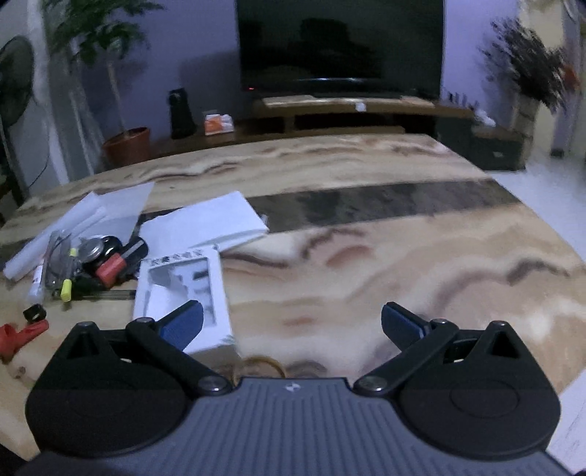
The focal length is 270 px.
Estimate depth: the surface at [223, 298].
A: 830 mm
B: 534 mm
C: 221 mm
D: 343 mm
C

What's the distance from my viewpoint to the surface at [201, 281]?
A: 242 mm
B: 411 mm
A

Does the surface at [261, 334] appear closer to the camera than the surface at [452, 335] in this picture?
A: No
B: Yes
A

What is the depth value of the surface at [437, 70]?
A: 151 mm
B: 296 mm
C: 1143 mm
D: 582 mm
C

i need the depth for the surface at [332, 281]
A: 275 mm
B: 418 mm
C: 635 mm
A

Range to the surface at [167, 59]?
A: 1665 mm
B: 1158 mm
B

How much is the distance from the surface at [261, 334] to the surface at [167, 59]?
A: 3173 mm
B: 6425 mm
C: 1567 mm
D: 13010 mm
C

